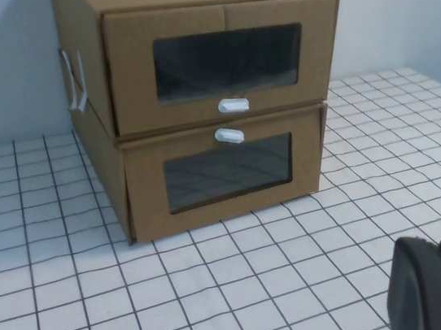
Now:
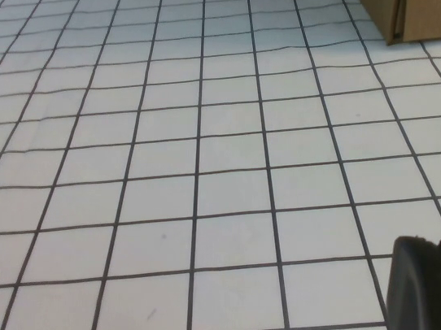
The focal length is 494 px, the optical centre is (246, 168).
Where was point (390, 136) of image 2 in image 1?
[130, 327]
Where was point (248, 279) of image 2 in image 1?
out of view
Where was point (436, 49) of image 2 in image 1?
[162, 244]
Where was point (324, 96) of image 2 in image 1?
[84, 299]
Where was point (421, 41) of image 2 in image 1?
[152, 240]
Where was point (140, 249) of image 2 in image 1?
out of view
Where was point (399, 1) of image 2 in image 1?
[130, 221]
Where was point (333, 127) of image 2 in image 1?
[91, 326]
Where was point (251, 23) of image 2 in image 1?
[26, 235]
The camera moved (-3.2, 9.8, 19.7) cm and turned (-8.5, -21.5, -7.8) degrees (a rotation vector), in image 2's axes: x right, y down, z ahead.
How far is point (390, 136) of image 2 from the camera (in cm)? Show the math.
Same point in image 1: (130, 327)
Lens distortion: small
With the camera's turn undone = (130, 327) rotated by (8.5, 21.5, 7.8) degrees = (304, 242)
Disparity in y = 242 − 136 = 106 px
Pixels from centre = 242 − 168 = 74 px
Depth = (focal length × move down − pixels from centre × move ahead) ÷ disparity = (494 × 9.8 − 74 × 19.7) ÷ 106 = (4841.2 − 1457.8) ÷ 106 = 3383.4 ÷ 106 = 31.9 cm
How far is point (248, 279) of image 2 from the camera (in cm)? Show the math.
Same point in image 1: out of view, so can't triangulate
Depth by eye ≈ 24.7 cm
